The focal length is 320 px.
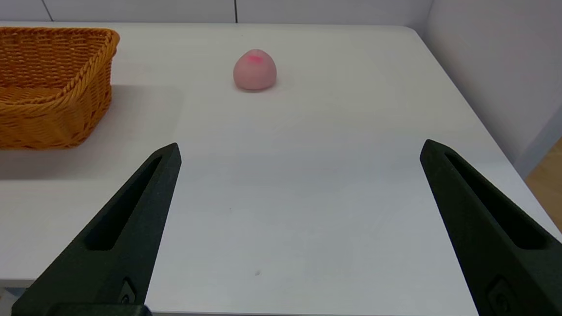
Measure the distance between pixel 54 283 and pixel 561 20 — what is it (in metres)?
0.491

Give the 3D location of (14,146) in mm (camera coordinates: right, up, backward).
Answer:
(-322, 15, -367)

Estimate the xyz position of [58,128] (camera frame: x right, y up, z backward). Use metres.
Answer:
(-0.251, 0.033, -0.345)

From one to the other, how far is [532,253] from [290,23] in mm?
668

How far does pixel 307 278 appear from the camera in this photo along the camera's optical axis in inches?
10.32

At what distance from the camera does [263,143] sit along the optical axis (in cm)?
39.0

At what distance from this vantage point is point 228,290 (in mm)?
253

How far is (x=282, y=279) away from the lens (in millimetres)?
261

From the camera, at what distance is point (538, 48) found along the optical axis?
383 millimetres

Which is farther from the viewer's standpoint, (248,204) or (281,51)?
(281,51)

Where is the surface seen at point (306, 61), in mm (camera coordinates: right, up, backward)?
(44, 168, -551)

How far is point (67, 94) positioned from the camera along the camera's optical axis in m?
0.333

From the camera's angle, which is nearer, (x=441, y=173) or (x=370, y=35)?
(x=441, y=173)

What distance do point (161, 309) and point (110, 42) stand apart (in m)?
0.343

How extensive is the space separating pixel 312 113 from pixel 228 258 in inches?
9.38

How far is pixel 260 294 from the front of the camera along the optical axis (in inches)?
9.87

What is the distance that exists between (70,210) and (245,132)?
0.690 feet

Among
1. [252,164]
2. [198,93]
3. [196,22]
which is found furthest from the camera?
[196,22]

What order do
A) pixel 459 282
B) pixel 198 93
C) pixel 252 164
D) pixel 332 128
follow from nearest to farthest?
pixel 459 282 → pixel 252 164 → pixel 332 128 → pixel 198 93

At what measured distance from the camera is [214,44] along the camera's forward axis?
597 millimetres

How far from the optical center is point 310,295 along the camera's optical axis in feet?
0.824

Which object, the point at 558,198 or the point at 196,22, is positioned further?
the point at 558,198

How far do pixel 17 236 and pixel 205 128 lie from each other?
0.738 ft
